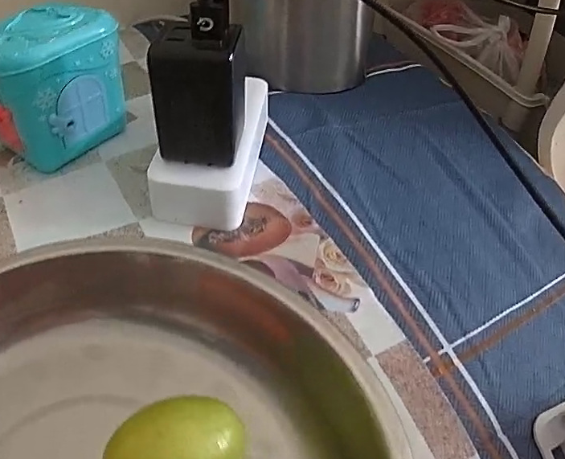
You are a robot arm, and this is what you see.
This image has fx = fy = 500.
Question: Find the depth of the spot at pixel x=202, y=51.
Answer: 20.5 centimetres

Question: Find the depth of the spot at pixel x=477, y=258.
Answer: 27.0 centimetres

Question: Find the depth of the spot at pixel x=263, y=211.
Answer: 27.3 centimetres

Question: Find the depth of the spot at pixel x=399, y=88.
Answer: 39.4 centimetres

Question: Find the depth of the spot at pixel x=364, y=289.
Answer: 24.1 centimetres

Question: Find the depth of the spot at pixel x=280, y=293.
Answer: 19.3 centimetres

